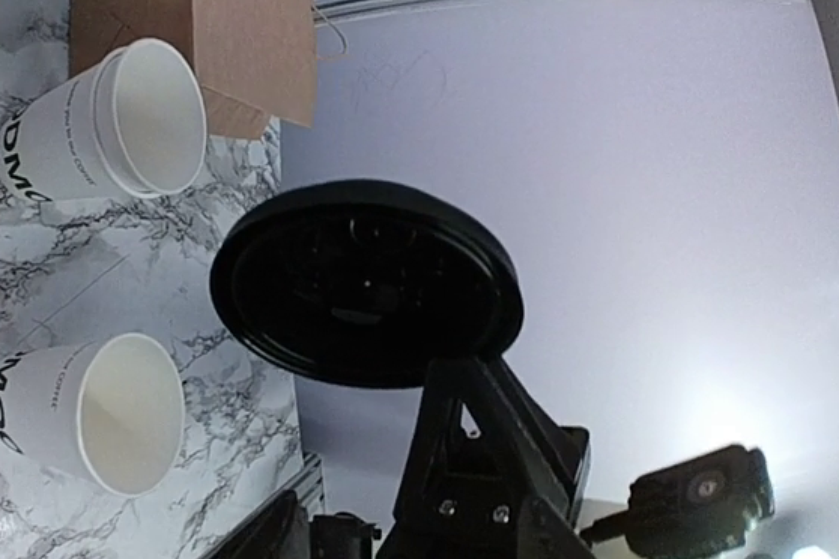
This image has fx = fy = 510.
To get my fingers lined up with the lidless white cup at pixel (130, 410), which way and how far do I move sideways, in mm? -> 171 mm to the left or so.
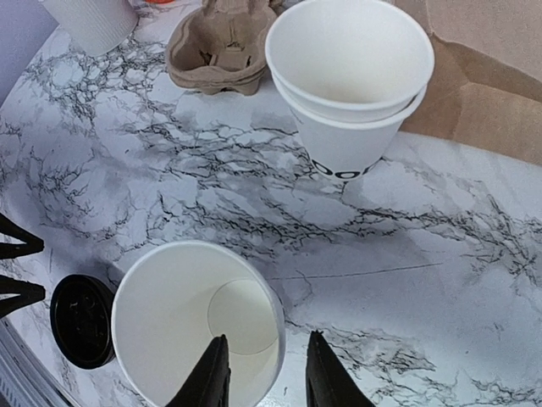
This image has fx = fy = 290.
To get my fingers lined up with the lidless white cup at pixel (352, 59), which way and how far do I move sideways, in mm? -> 58 mm to the right or so.
